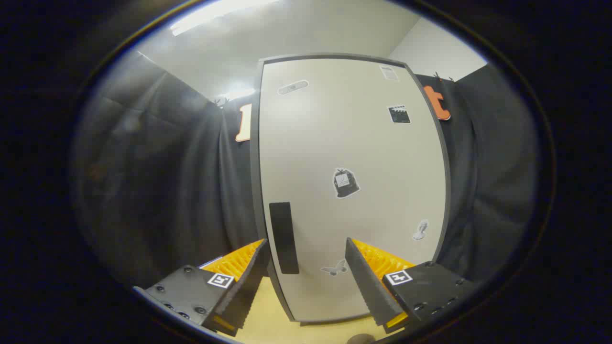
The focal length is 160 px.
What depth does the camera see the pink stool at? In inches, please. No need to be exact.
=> Pink stool not found
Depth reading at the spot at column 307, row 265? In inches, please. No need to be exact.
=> 8 inches
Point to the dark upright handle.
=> column 283, row 237
